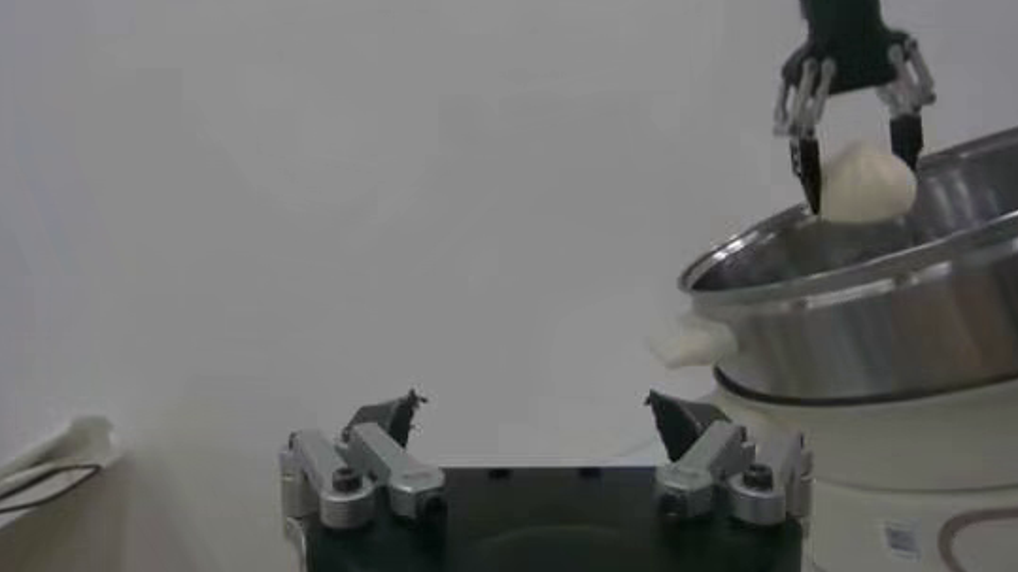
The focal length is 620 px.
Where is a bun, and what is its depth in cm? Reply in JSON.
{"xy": [862, 187], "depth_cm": 44.0}
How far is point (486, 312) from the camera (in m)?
0.68
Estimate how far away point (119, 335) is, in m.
0.67
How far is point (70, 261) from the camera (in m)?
0.66
